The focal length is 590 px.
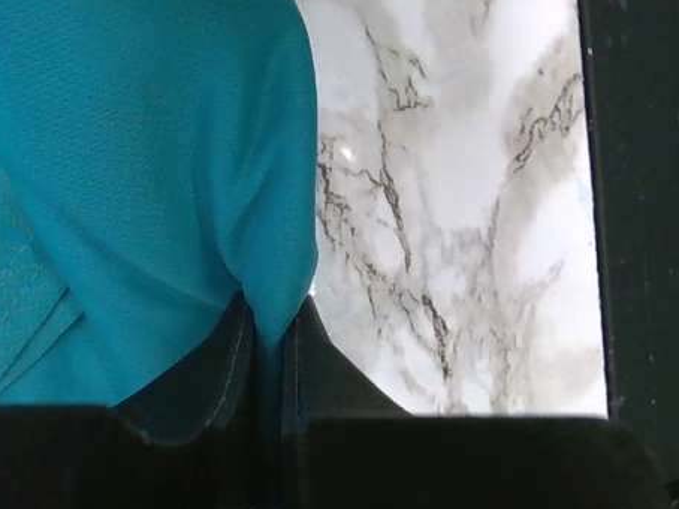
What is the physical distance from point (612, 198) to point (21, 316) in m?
0.199

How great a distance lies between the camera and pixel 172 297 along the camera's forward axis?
0.140m

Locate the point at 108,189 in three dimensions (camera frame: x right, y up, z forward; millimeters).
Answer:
(-53, 15, 132)

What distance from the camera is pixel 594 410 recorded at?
0.228 metres

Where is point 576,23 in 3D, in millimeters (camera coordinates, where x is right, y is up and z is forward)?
(82, 80, 204)

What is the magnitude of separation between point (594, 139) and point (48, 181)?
0.591ft

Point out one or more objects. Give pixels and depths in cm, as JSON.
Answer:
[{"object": "cloth", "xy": [45, 95], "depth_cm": 12.6}, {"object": "fabric", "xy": [268, 318], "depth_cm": 12.2}]

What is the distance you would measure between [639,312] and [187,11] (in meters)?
0.196

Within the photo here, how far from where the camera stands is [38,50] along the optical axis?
12.3cm

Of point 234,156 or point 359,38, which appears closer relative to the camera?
point 234,156

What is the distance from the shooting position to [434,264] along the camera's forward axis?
19.5 cm

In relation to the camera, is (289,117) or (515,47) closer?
(289,117)

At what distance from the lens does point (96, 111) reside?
0.420 feet

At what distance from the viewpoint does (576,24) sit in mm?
204

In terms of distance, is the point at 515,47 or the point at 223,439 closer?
the point at 223,439

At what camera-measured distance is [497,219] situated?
20.2 centimetres

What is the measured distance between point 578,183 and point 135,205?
0.154m

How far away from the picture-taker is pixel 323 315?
0.183 m
